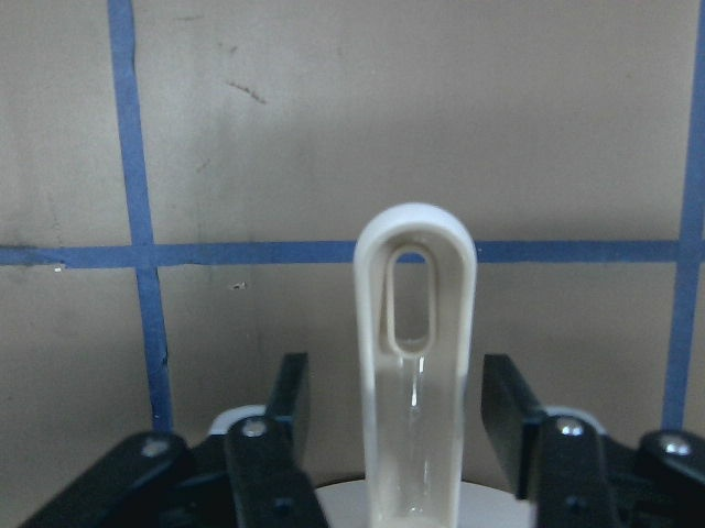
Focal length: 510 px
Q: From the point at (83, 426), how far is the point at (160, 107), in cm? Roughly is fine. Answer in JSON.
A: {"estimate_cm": 15}
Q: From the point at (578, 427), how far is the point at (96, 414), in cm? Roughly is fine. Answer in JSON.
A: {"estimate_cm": 21}
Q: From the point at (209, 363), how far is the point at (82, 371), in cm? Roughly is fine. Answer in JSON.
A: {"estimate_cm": 6}
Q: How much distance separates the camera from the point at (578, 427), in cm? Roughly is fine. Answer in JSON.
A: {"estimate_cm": 10}
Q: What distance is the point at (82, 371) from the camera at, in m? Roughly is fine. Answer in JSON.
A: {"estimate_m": 0.23}
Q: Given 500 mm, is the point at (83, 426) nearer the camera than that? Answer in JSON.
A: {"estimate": true}
